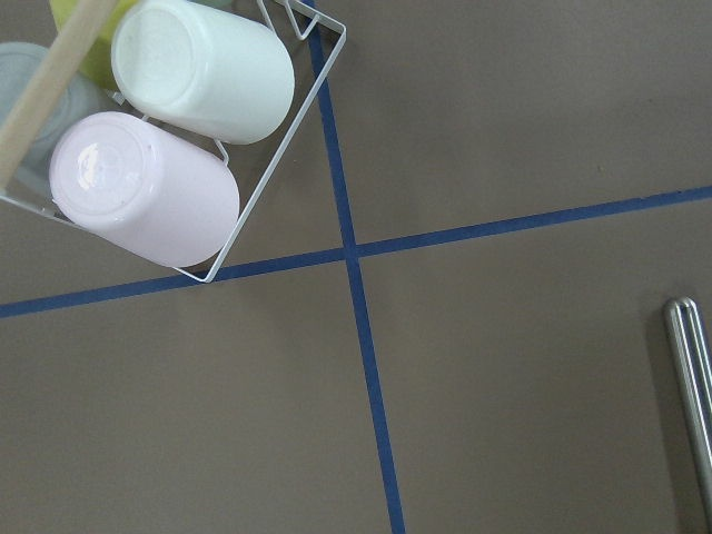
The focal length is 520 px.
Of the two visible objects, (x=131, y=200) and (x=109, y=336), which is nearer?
(x=131, y=200)

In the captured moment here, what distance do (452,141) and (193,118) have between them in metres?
0.218

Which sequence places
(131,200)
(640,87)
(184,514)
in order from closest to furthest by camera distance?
(131,200) < (184,514) < (640,87)

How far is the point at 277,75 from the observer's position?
0.986 ft

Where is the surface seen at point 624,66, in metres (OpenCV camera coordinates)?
(0.217, -0.165, 0.418)

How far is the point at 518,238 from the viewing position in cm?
40.5

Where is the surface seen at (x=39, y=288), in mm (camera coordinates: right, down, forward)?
(-244, 14, 397)

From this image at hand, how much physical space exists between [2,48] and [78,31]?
0.134 ft

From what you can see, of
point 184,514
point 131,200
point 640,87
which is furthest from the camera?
point 640,87

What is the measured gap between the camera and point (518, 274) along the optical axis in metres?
0.403

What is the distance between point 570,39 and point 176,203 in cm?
34.6

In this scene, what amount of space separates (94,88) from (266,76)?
9.0 centimetres

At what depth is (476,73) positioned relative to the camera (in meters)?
0.416

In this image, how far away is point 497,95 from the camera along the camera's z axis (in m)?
0.415

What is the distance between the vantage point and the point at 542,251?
405mm

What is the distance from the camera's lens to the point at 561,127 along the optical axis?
0.413 meters

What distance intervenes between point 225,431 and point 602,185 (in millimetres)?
349

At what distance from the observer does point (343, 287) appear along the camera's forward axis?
15.76 inches

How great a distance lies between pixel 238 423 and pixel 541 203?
0.949 feet

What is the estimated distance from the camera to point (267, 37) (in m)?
0.300

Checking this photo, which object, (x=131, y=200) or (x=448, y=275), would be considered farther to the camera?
(x=448, y=275)

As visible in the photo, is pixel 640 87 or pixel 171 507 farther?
pixel 640 87

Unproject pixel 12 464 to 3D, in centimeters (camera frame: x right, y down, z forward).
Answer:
(-25.7, 14.6, 38.5)
